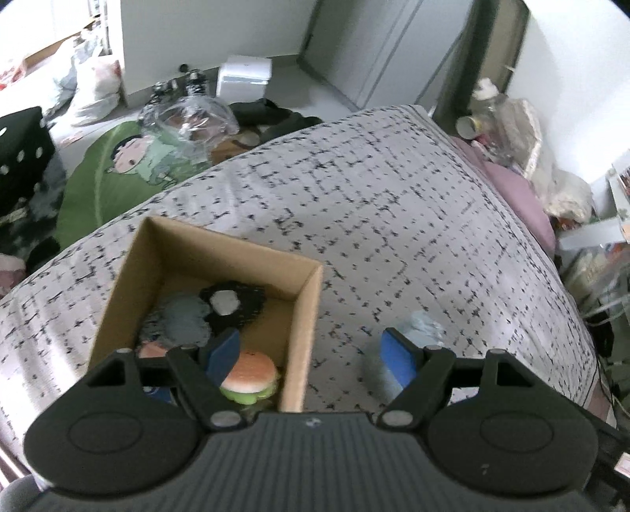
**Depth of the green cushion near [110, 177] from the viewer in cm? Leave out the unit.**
75.4

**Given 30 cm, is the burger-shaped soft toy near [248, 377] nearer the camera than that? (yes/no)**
Yes.

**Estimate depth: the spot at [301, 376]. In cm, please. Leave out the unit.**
18.8

